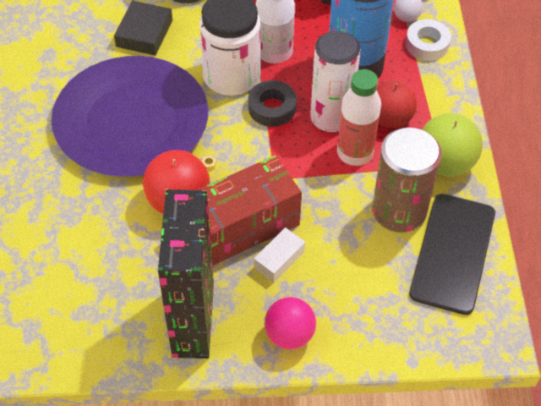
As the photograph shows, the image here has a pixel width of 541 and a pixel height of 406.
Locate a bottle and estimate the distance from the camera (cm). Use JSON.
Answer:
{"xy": [359, 119], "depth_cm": 115.3}

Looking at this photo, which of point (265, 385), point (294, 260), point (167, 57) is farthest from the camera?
point (167, 57)

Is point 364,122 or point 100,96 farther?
point 100,96

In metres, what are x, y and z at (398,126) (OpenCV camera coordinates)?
(0.160, -0.096, 1.240)

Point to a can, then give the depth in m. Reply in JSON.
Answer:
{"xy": [406, 179], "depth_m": 1.081}

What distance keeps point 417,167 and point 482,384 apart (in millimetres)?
247

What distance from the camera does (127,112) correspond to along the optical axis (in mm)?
1266

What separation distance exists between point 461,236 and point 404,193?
0.11m

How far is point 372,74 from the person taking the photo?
1.13m

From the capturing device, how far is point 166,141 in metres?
1.24

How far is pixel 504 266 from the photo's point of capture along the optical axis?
1.15 m

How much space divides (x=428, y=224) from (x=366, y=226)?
7.2 cm

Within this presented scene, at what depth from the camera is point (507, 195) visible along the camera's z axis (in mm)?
2183

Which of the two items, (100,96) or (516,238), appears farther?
(516,238)

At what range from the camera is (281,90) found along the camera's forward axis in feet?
4.17

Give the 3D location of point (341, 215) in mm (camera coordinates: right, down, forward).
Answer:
(85, 15, 1185)

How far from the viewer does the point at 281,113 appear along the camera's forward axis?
1.25 metres

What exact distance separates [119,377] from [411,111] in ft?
1.57

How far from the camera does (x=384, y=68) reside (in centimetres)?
131.8
